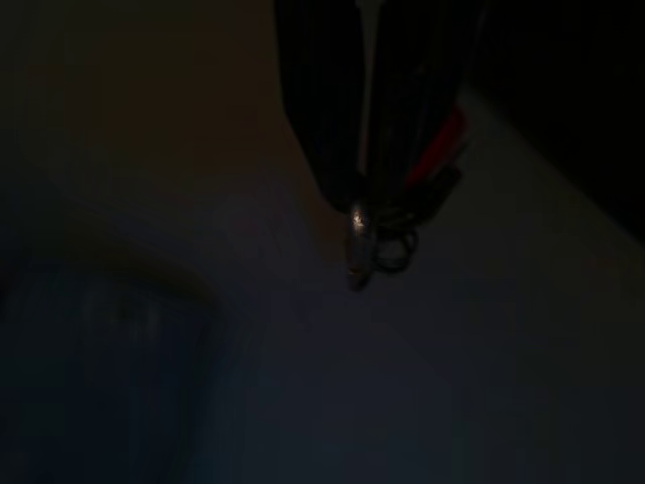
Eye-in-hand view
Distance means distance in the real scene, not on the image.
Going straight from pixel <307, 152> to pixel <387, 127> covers 18 millimetres.
